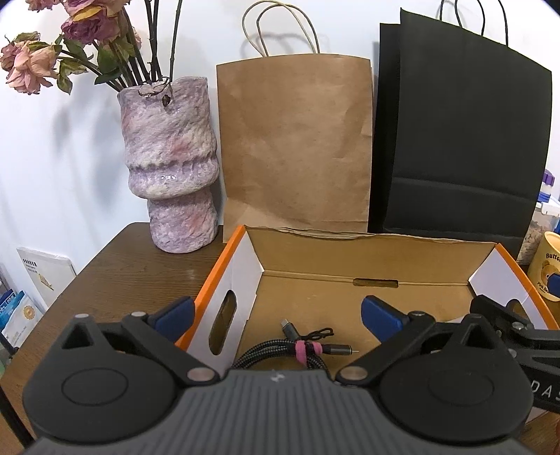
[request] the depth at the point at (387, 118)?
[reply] Approximately 0.274 m
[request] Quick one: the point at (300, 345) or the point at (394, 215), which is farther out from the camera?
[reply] The point at (394, 215)
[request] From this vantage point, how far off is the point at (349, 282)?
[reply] Approximately 0.310 m
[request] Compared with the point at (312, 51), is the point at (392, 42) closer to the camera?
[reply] Yes
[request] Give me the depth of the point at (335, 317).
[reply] Approximately 0.267 m
